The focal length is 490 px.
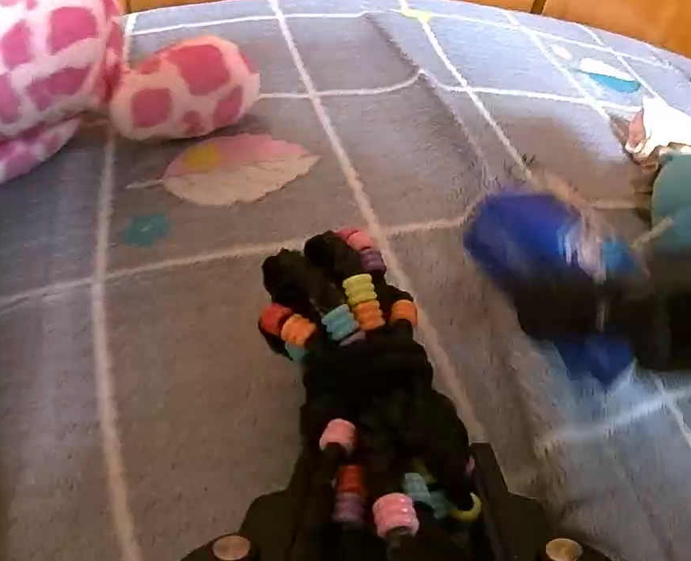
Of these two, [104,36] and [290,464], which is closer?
[290,464]

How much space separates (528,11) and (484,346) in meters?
0.442

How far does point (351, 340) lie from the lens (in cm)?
12.3

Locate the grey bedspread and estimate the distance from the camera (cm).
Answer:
(209, 377), 14.1 cm

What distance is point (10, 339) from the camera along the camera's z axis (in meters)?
0.137

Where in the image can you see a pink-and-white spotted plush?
(33, 34)

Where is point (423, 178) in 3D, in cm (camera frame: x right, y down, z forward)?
(3.4, -4.6, 21.4)

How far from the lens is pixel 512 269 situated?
0.152m

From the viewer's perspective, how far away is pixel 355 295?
0.420 feet

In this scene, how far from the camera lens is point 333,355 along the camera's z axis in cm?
12.0

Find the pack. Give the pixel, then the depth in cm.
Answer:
(547, 257), 14.3 cm

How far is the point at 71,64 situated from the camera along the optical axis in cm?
14.1

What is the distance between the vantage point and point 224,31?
0.943ft

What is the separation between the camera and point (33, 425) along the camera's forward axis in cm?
12.1

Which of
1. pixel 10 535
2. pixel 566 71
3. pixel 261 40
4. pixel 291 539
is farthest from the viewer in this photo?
pixel 566 71

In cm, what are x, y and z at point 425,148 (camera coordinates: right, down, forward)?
(3.7, -6.4, 22.9)

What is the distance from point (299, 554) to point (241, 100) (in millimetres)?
191

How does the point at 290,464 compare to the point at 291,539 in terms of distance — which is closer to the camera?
the point at 291,539

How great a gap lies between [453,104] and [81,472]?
0.250m

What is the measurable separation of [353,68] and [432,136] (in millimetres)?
75
